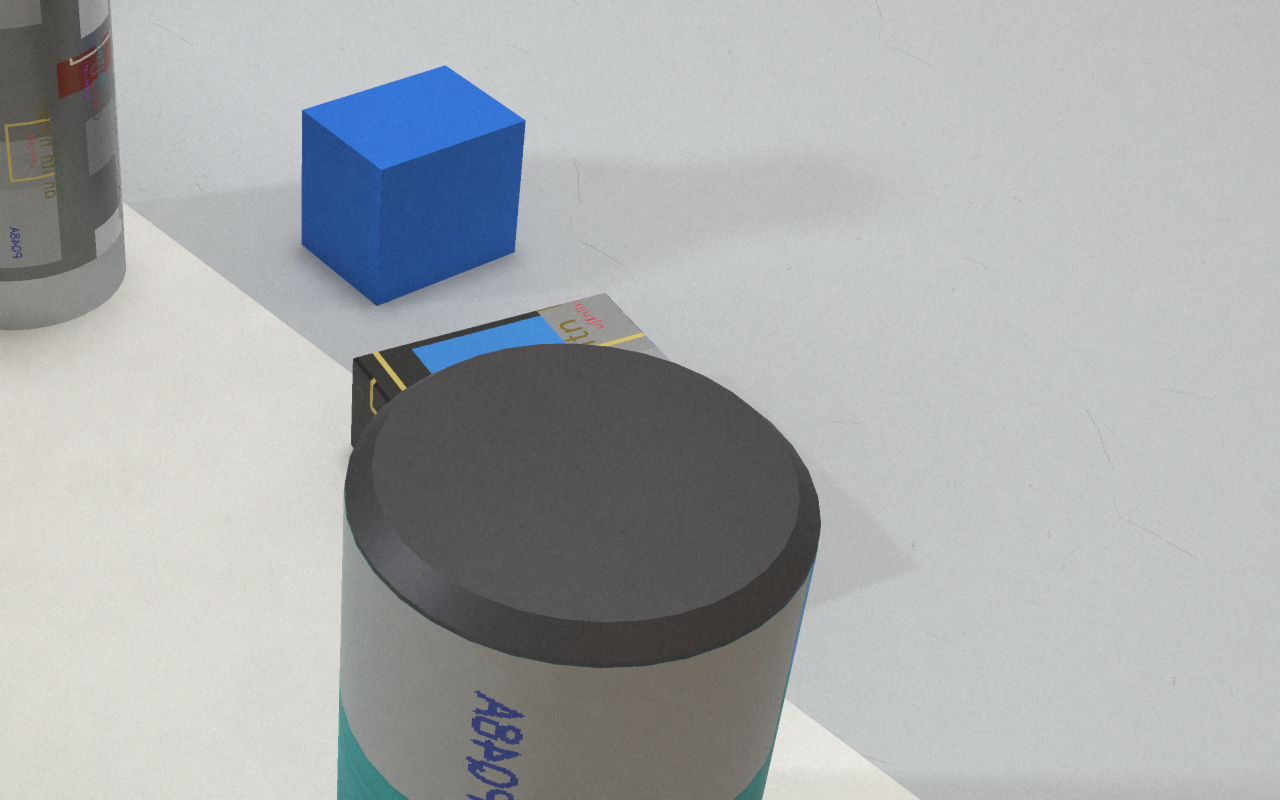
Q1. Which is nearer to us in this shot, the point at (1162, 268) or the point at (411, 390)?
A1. The point at (411, 390).

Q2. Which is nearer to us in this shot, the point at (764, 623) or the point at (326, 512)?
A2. The point at (764, 623).

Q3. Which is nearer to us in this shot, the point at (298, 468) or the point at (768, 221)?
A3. The point at (298, 468).

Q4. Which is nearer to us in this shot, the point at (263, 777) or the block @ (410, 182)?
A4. The point at (263, 777).

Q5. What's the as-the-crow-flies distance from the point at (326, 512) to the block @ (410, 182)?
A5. About 9.8 cm.

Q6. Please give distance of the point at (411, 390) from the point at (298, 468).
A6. About 15.7 cm.

